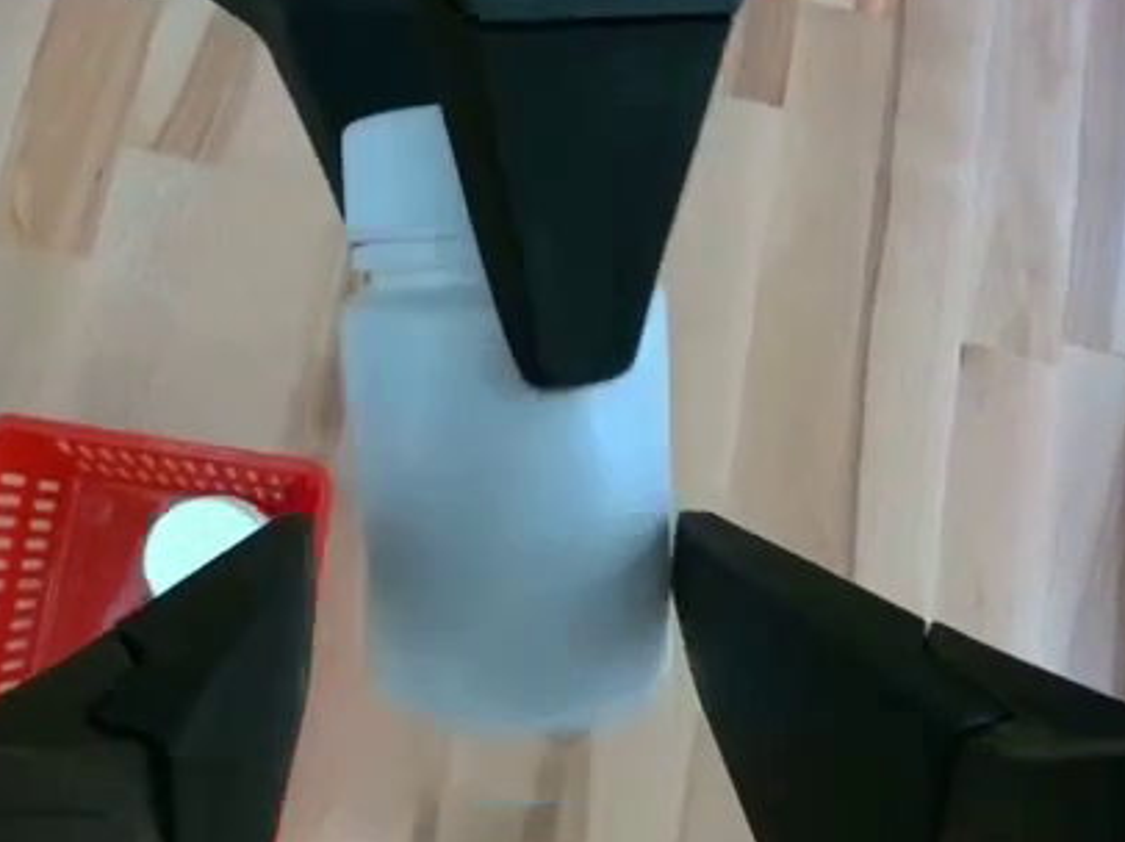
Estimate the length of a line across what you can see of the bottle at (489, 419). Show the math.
True span ≈ 4.1 cm
Edges: (344, 419), (669, 419)
Span in pixels = 669 - 344 = 325 px
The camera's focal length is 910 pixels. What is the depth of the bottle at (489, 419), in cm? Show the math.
Distance = focal length · true span / span in pixels = 910 · 4.1 / 325 = 11.5 cm
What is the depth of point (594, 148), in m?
0.091
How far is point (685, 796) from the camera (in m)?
0.355
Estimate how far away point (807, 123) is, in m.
0.382
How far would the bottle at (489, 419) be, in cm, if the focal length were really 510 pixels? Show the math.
Distance = focal length · true span / span in pixels = 510 · 4.1 / 325 = 6.4 cm
